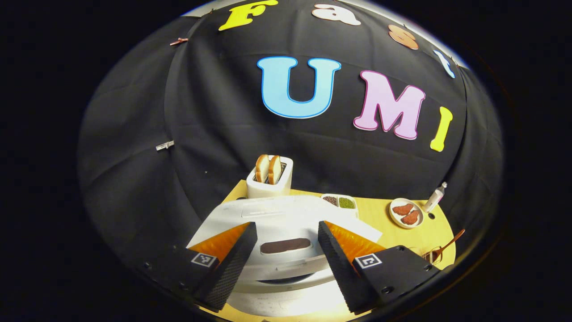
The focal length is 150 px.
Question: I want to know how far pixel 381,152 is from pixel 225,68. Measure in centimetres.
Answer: approx. 78.4cm

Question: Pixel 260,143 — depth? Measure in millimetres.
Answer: approx. 591mm

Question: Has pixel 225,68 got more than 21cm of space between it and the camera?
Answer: yes

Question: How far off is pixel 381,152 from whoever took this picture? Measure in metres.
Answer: approx. 0.521m

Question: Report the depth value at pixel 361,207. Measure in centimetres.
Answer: approx. 52.4cm

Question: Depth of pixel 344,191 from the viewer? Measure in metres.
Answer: approx. 0.640m

